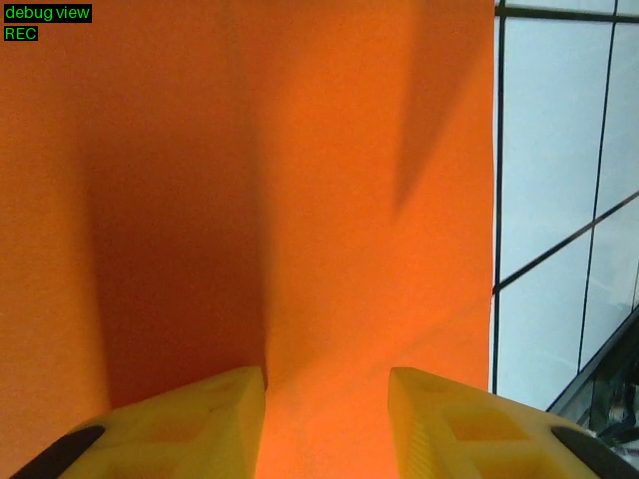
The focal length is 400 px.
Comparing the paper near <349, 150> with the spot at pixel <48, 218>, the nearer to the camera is the spot at pixel <48, 218>.
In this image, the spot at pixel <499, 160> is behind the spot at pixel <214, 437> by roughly eight centimetres.
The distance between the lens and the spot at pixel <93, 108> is six centimetres.
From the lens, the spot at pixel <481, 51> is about twelve centimetres away.
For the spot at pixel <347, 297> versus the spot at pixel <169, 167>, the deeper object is the spot at pixel <347, 297>.
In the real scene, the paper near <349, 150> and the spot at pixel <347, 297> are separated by four centimetres, point to point.
